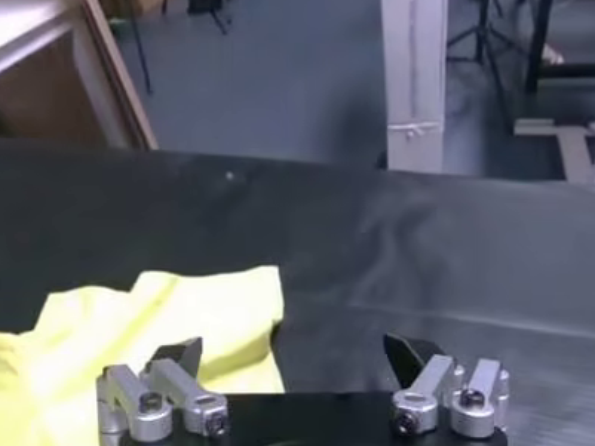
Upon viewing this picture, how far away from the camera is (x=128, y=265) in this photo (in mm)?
326

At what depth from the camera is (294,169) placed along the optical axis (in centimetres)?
38.5

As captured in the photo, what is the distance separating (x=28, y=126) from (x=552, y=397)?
1.686m

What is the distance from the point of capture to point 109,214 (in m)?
0.373

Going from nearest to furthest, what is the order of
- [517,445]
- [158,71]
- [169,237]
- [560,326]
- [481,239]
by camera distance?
[517,445] → [560,326] → [481,239] → [169,237] → [158,71]

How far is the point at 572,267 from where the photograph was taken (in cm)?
27.5

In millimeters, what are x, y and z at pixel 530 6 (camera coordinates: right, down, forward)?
(1174, -1094, 2538)

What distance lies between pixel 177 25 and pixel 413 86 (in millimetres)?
2800

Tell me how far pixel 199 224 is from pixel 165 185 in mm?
64

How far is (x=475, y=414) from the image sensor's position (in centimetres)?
14.6

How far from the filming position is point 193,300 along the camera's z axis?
11.22 inches

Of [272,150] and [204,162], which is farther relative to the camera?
[272,150]

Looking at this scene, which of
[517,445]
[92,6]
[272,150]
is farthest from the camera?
[272,150]

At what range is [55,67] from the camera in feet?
4.473

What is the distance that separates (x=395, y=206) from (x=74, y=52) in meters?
1.005

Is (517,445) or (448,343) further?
(448,343)

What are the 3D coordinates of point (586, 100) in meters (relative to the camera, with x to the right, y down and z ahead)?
(1.038, -0.442, 1.810)

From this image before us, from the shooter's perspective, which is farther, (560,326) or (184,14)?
(184,14)

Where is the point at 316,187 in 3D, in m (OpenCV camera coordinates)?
(0.014, -0.026, 0.364)

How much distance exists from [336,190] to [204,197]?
0.101m

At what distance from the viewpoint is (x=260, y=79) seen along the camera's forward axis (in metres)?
2.510

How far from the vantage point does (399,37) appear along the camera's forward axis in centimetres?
92.0

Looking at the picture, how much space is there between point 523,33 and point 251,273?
8.043 feet
